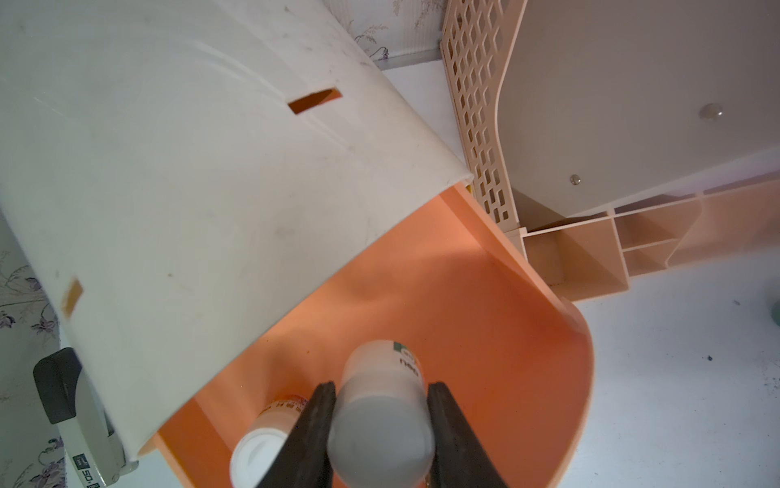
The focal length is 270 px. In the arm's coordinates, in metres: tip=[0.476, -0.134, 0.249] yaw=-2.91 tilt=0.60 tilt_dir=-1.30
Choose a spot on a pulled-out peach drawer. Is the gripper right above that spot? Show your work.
Pulled-out peach drawer: at (443, 290)
Where the gripper would land: (385, 395)
Offset right in the image ≈ 0.031 m
Offset up in the image ≈ 0.032 m
Image right, in the arm's axes = (cos(yaw), sin(yaw)) = (cos(-2.91), sin(-2.91)) = (-0.973, -0.230)
Image up, in the arm's axes = (-sin(yaw), cos(yaw)) = (0.230, -0.973)
Move = offset right × image right + offset up × image up = 0.031 × (-0.973, -0.230) + 0.032 × (0.230, -0.973) = (-0.023, -0.038) m
New position = tip + move = (0.476, -0.134) + (-0.023, -0.038) = (0.453, -0.172) m
Distance to move = √((-0.023)² + (-0.038)²) = 0.044 m
Lined up (within 0.02 m)? 0.044 ≥ 0.02, so no
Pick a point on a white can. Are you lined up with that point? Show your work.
White can: at (258, 448)
Where the gripper would land: (385, 395)
Offset right in the image ≈ -0.057 m
Offset up in the image ≈ -0.032 m
Image right, in the arm's axes = (cos(yaw), sin(yaw)) = (cos(-2.91), sin(-2.91)) = (-0.973, -0.230)
Image up, in the arm's axes = (-sin(yaw), cos(yaw)) = (0.230, -0.973)
Move = offset right × image right + offset up × image up = -0.057 × (-0.973, -0.230) + (-0.032) × (0.230, -0.973) = (0.048, 0.044) m
New position = tip + move = (0.476, -0.134) + (0.048, 0.044) = (0.524, -0.090) m
Distance to move = √(0.048² + 0.044²) = 0.065 m
Lined up (within 0.02 m)? 0.065 ≥ 0.02, so no
